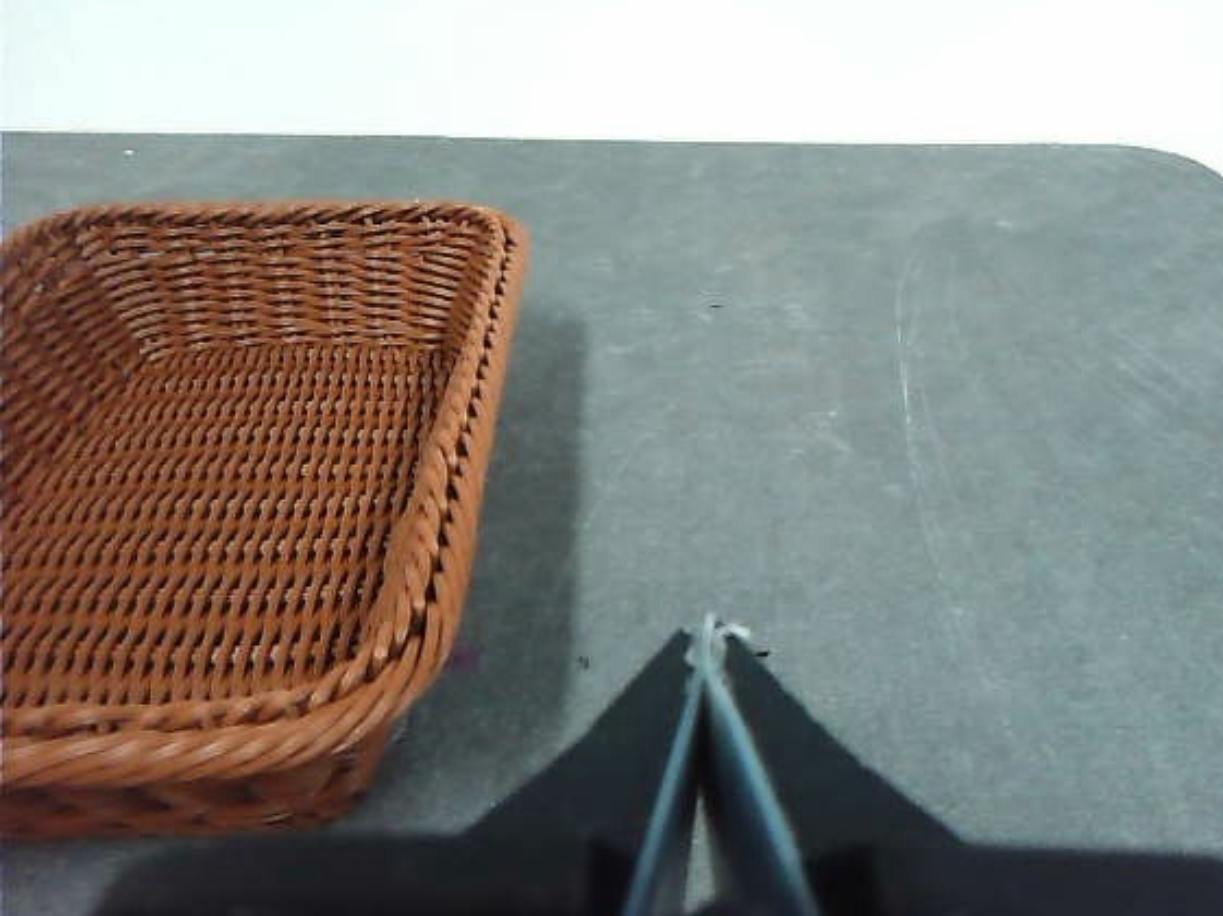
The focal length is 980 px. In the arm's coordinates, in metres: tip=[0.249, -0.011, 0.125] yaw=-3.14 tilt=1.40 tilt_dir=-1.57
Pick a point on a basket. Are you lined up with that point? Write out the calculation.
Basket: at (243, 467)
Where the gripper would land, going straight down: below the image
Error right in the image: about -0.163 m
Error up in the image: about 0.196 m
Image right, in the arm's axes = (cos(yaw), sin(yaw)) = (cos(-3.14), sin(-3.14)) = (-1.000, -0.002)
Image up, in the arm's axes = (-sin(yaw), cos(yaw)) = (0.002, -1.000)
Move = error right * image right + error up * image up = -0.163 * (-1.000, -0.002) + 0.196 * (0.002, -1.000) = (0.163, -0.196) m
Target = tip + move = (0.249, -0.011) + (0.163, -0.196) = (0.412, -0.207) m
Length of the move = sqrt(0.163^2 + (-0.196)^2) = 0.255 m
Lined up (within 0.02 m)? 0.255 >= 0.02, so no
